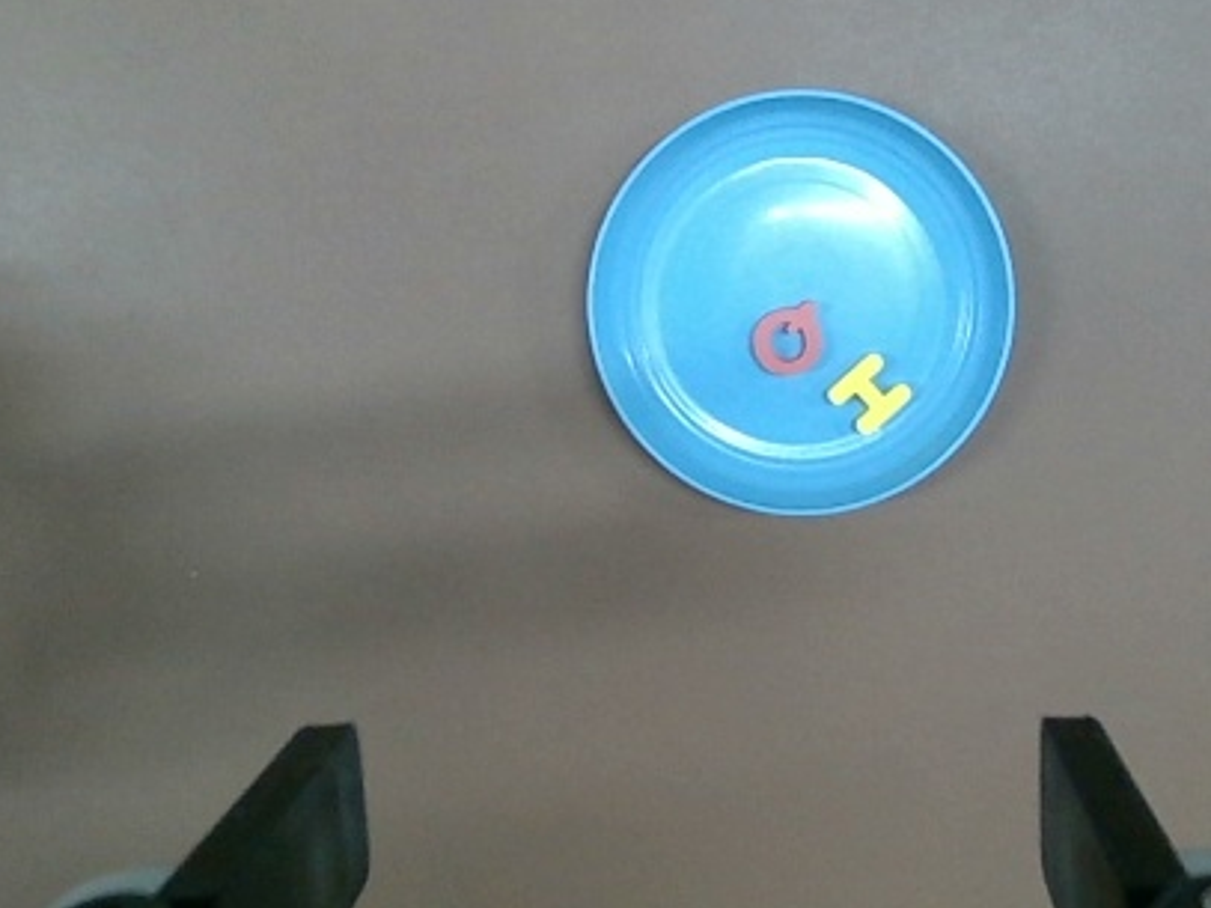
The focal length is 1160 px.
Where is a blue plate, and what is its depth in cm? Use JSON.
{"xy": [715, 224], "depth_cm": 54.6}
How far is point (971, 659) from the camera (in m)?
0.57
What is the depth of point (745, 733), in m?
0.58
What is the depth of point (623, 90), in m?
0.55
